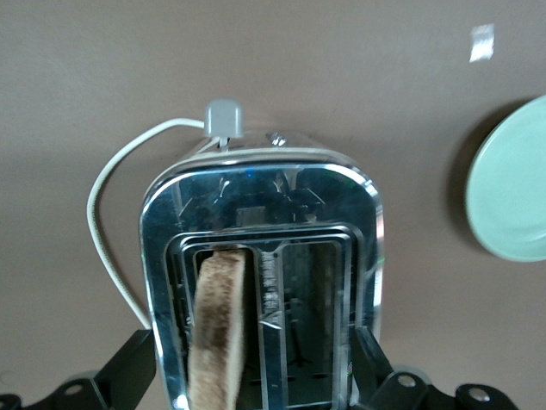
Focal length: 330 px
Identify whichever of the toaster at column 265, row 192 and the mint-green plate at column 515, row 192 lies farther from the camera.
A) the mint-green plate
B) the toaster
A
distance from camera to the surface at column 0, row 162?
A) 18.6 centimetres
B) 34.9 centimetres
B
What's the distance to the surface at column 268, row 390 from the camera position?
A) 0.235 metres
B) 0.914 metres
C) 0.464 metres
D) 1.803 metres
A
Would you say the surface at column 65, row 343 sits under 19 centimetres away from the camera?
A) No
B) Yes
A
